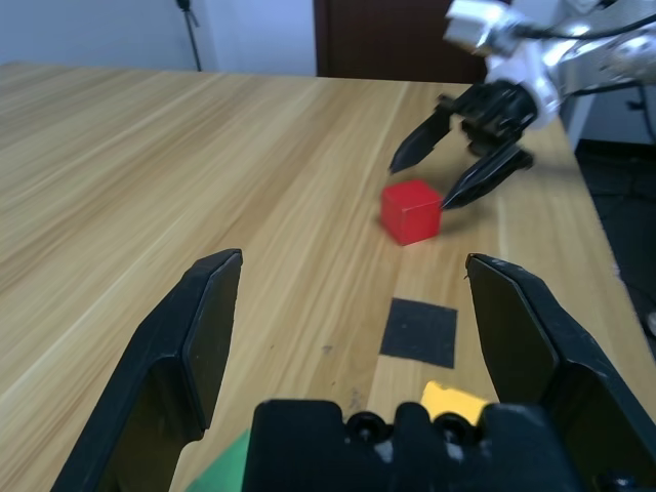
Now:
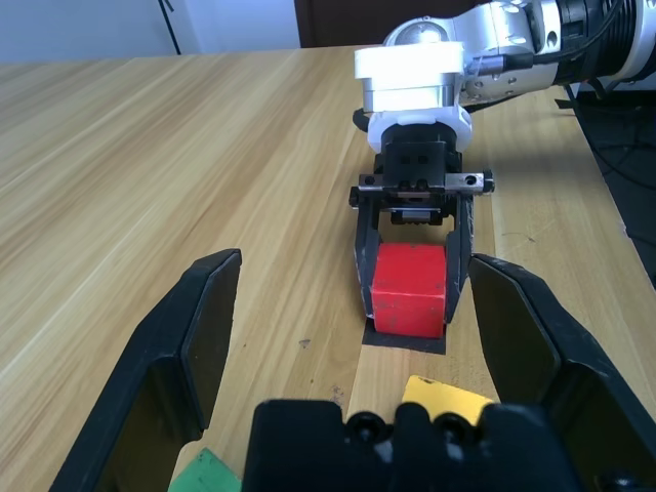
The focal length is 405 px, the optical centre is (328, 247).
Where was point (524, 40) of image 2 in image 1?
moved
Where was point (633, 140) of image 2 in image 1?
[629, 190]
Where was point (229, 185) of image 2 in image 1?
[256, 199]
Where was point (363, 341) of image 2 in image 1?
[381, 349]
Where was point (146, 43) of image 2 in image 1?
[168, 56]
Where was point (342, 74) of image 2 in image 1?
[364, 106]
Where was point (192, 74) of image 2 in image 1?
[220, 92]
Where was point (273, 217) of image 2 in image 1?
[298, 233]
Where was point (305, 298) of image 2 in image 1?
[328, 309]
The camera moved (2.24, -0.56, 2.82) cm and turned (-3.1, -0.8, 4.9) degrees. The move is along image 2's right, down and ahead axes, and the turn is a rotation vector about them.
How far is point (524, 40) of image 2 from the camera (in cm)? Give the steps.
In image 1: it moved, so can't triangulate
Depth ≈ 24.1 cm
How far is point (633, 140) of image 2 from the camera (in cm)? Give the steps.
In image 1: (629, 190)
Lens distortion: small
With the camera's turn undone = (629, 190) rotated by (3.1, 0.8, -4.9) degrees = (634, 140)
Shift in x = 634 − 633 = 1 px, too small to triangulate
Depth ≈ 166.0 cm
